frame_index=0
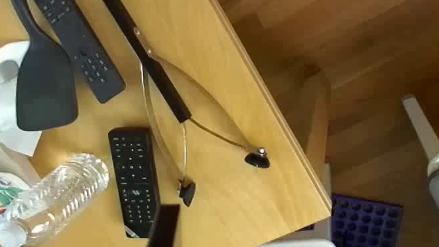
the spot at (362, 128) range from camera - 137.3cm.
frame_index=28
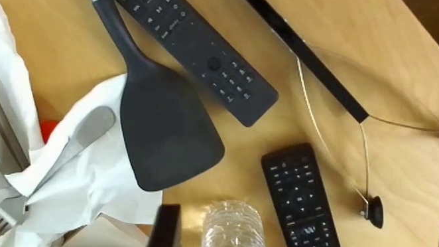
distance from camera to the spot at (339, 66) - 48.2cm.
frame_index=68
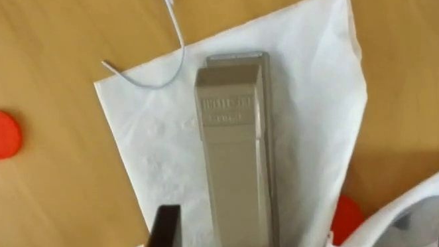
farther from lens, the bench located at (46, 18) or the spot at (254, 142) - The bench located at (46, 18).
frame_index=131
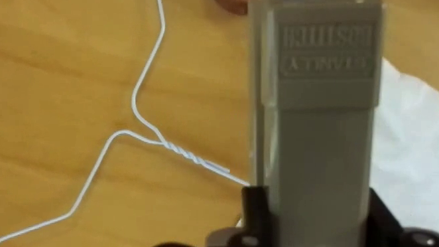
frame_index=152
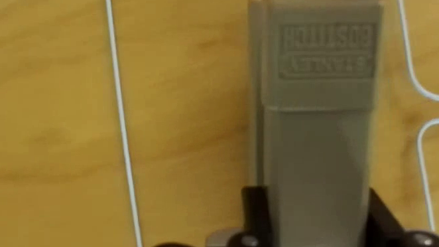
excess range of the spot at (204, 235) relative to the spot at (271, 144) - 6.4cm.
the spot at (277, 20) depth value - 13.2cm.
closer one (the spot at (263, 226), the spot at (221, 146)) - The spot at (263, 226).
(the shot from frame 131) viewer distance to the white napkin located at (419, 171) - 26.6cm.
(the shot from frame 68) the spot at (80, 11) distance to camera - 30.9cm.
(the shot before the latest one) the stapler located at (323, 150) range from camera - 14.0cm.
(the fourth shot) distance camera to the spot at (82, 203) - 26.0cm.
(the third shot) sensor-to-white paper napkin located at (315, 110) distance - 27.6cm.
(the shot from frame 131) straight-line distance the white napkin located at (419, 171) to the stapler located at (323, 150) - 15.1cm.
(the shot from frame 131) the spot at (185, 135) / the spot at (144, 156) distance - 2.6cm.
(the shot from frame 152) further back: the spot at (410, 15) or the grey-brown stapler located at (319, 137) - The spot at (410, 15).
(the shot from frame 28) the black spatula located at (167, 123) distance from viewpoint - 47.3cm.
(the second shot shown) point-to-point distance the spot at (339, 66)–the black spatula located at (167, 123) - 17.7cm.
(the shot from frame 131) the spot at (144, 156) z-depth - 26.6cm.
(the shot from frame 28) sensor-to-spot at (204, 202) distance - 52.2cm.
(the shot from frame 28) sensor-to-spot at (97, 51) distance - 48.3cm.
